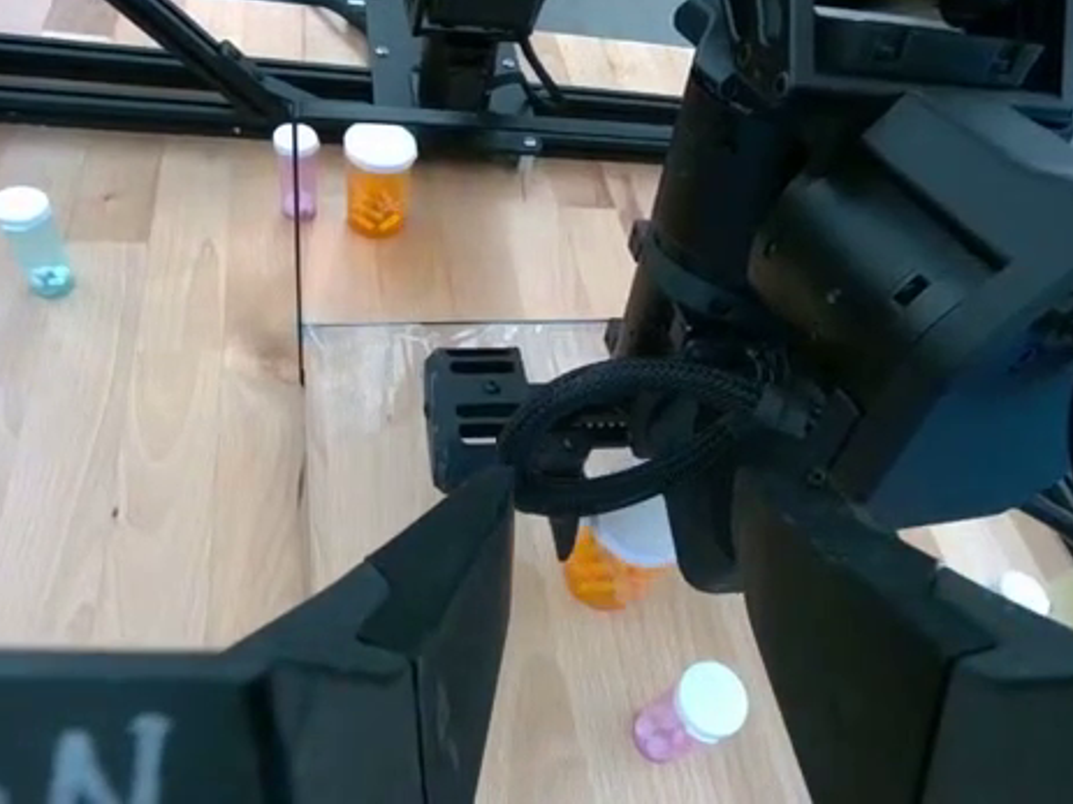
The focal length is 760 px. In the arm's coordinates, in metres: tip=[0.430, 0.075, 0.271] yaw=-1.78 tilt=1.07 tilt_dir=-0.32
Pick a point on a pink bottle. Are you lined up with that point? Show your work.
Pink bottle: at (694, 719)
Where the gripper would land if lowered vertically: below the image
Error right in the image ≈ 0.076 m
Error up in the image ≈ 0.024 m
Image right, in the arm's axes = (cos(yaw), sin(yaw)) = (cos(-1.78), sin(-1.78)) = (-0.208, -0.978)
Image up, in the arm's axes = (-sin(yaw), cos(yaw)) = (0.978, -0.208)
Move = error right × image right + error up × image up = 0.076 × (-0.208, -0.978) + 0.024 × (0.978, -0.208) = (0.008, -0.079) m
Goal = tip + move = (0.430, 0.075) + (0.008, -0.079) = (0.438, -0.004) m
Distance to move = √(0.008² + (-0.079)²) = 0.079 m
Lined up (within 0.02 m)? 0.079 ≥ 0.02, so no
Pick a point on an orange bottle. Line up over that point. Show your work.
Orange bottle: at (594, 564)
Where the gripper would land if lowered vertically: below the image
Error right in the image ≈ 0.050 m
Error up in the image ≈ 0.098 m
Image right, in the arm's axes = (cos(yaw), sin(yaw)) = (cos(-1.78), sin(-1.78)) = (-0.208, -0.978)
Image up, in the arm's axes = (-sin(yaw), cos(yaw)) = (0.978, -0.208)
Move = error right × image right + error up × image up = 0.050 × (-0.208, -0.978) + 0.098 × (0.978, -0.208) = (0.085, -0.069) m
Goal = tip + move = (0.430, 0.075) + (0.085, -0.069) = (0.515, 0.006) m
Distance to move = √(0.085² + (-0.069)²) = 0.109 m
Lined up before moving (within 0.02 m)? 0.109 ≥ 0.02, so no
